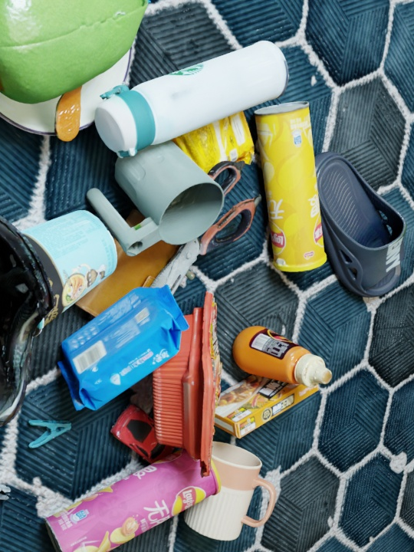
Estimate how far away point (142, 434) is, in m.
0.876
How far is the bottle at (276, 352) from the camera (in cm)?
91.8
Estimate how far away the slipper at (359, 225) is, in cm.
101.6
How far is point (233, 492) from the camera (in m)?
0.900
